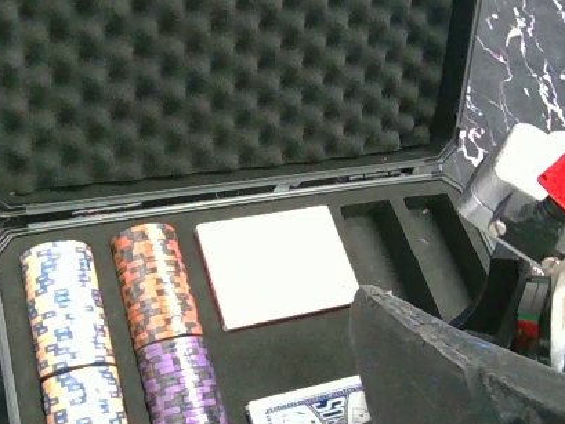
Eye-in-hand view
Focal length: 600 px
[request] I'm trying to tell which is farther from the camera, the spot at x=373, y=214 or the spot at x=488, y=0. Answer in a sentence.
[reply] Between the spot at x=488, y=0 and the spot at x=373, y=214, the one that lies farther from the camera is the spot at x=488, y=0.
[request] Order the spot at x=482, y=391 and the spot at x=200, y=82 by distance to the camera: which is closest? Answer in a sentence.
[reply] Checking the spot at x=482, y=391 against the spot at x=200, y=82, the one with less depth is the spot at x=482, y=391.
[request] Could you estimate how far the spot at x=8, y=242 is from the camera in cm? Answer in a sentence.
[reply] The estimated depth of the spot at x=8, y=242 from the camera is 30.9 centimetres.
